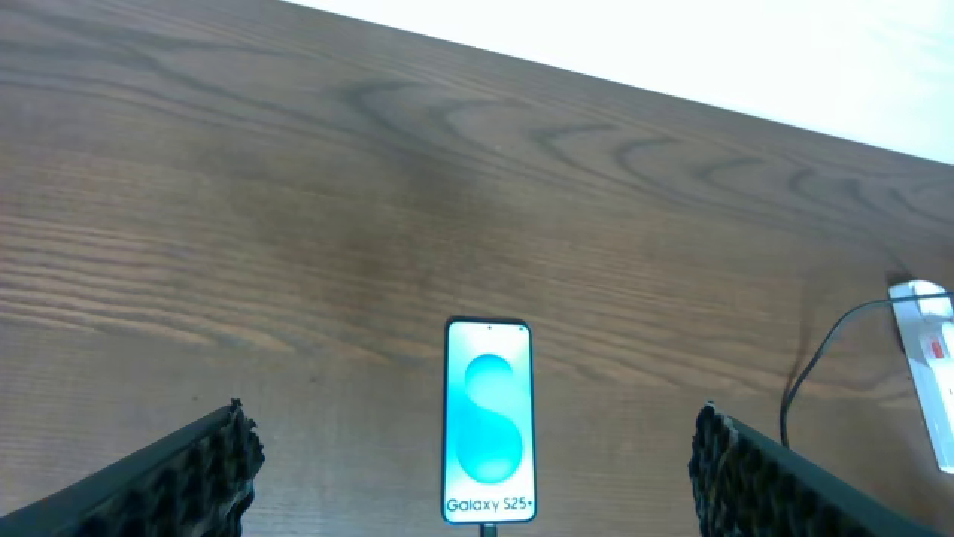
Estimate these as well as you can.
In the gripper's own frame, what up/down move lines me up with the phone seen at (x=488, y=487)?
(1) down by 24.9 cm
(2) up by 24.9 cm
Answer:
(1) down by 24.9 cm
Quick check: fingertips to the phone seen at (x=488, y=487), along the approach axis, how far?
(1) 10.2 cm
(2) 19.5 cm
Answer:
(2) 19.5 cm
